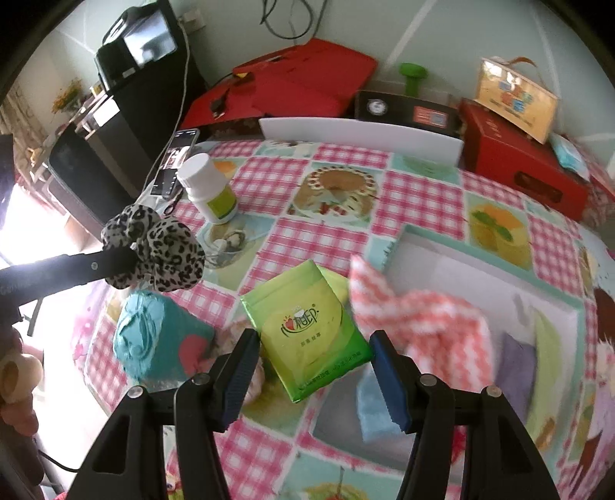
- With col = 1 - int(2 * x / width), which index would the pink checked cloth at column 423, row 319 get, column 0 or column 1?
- column 0
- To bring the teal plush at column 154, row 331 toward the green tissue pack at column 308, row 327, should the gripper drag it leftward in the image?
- no
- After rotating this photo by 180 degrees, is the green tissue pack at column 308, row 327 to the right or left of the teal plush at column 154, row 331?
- left
